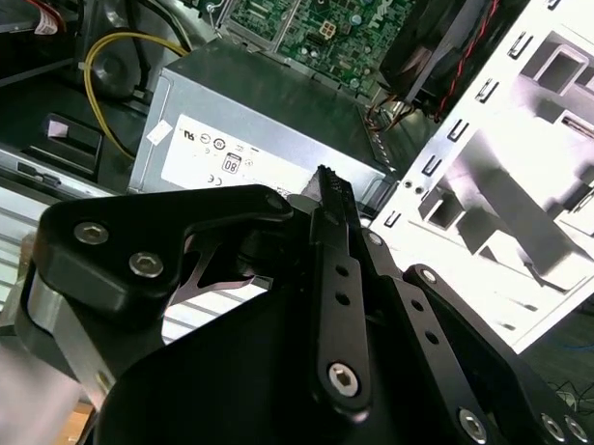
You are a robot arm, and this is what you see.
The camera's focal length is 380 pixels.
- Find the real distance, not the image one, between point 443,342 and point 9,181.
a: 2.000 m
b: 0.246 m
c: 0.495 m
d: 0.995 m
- b
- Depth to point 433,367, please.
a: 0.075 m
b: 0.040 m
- a
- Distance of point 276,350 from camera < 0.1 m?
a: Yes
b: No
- a
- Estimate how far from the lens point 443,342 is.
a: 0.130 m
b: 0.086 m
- b
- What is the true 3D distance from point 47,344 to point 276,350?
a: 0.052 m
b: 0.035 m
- a
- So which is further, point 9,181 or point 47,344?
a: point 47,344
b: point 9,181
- b
